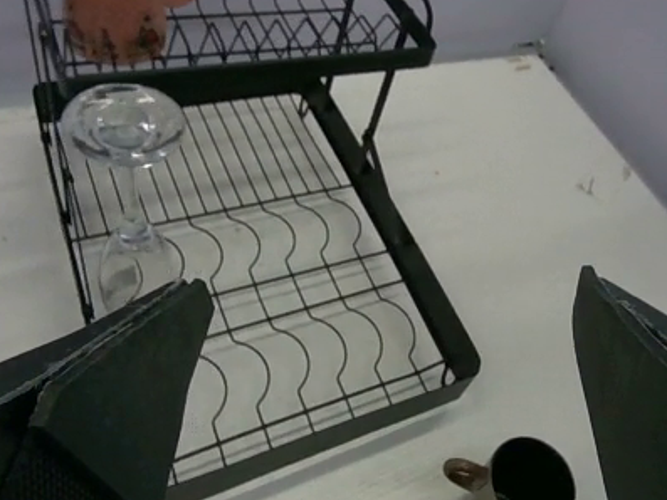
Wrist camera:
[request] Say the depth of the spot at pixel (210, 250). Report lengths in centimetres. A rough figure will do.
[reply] Roughly 63 centimetres from the viewpoint.
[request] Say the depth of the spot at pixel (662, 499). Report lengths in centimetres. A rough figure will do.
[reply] Roughly 10 centimetres from the viewpoint.
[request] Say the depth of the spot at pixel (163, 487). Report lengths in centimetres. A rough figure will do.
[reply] Roughly 13 centimetres from the viewpoint.
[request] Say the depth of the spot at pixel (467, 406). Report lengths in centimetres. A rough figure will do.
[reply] Roughly 59 centimetres from the viewpoint.
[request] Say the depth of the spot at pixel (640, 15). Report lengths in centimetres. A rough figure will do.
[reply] Roughly 83 centimetres from the viewpoint.
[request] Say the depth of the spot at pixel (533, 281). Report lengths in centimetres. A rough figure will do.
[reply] Roughly 69 centimetres from the viewpoint.
